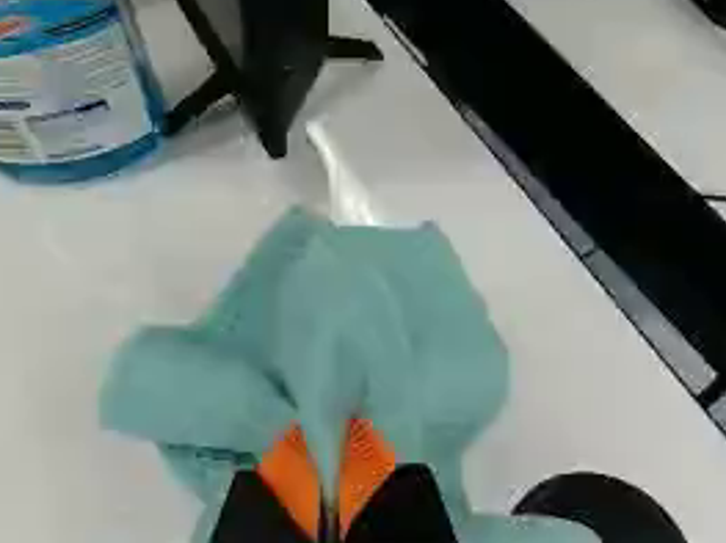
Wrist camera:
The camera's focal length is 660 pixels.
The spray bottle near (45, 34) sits 31cm from the camera.
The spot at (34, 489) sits 30cm from the camera.
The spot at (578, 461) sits 32cm from the camera.
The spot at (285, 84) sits 33cm from the camera.
